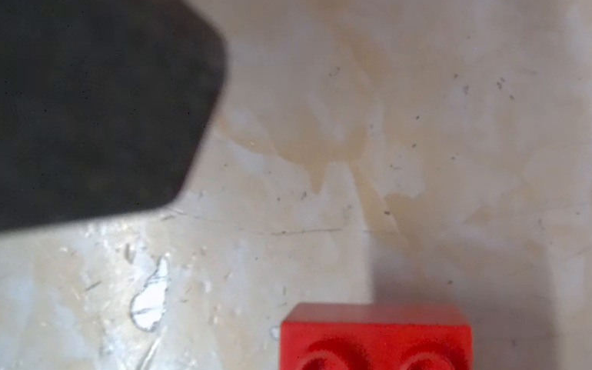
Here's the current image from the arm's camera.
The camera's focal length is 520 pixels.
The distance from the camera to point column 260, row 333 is 130 millimeters.
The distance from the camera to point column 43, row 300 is 141 millimeters.
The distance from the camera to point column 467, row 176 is 124 millimeters.
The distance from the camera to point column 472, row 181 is 124 millimeters.
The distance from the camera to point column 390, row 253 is 126 millimeters.
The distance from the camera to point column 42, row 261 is 142 millimeters.
